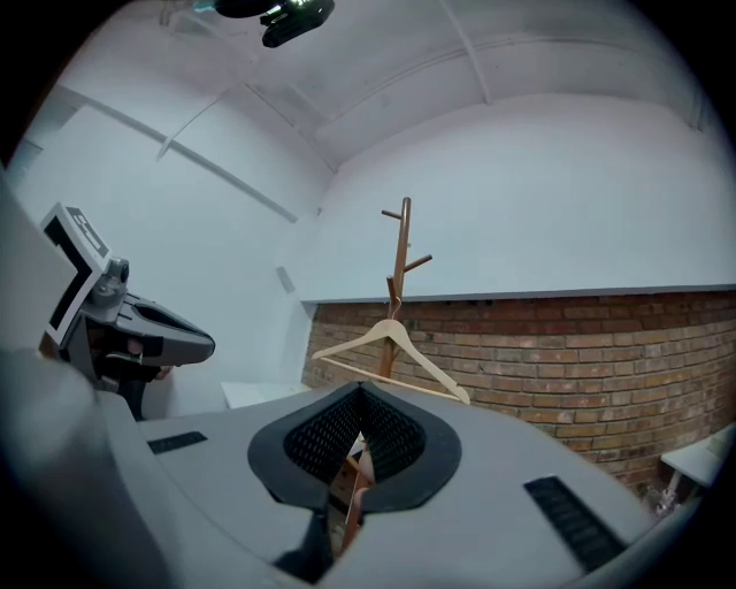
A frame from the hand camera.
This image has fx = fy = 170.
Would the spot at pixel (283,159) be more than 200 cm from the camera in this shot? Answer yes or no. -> no
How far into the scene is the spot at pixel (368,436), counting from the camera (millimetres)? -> 92 mm
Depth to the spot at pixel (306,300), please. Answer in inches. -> 50.0 in
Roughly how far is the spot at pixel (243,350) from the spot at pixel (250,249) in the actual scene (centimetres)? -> 71.7 cm
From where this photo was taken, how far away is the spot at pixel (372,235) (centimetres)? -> 105.1 cm
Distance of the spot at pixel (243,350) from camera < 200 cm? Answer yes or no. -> yes
